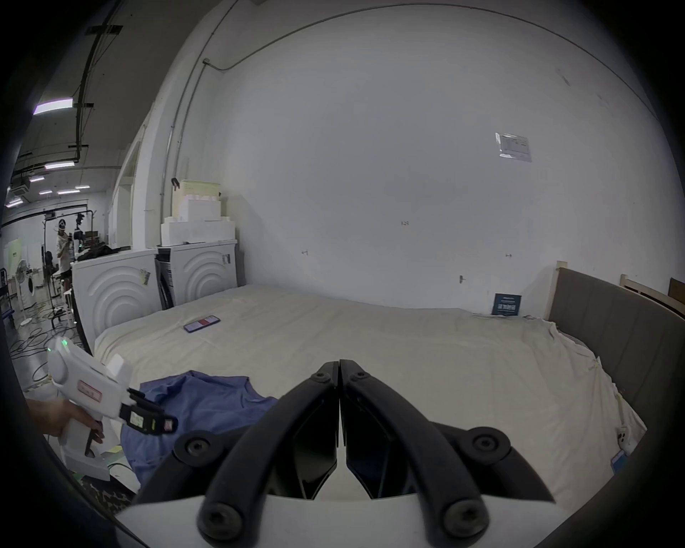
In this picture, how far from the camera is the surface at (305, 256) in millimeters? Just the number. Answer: 1353
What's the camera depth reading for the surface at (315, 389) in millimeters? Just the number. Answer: 76
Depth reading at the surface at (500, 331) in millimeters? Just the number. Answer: 696
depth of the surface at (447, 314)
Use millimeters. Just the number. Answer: 941
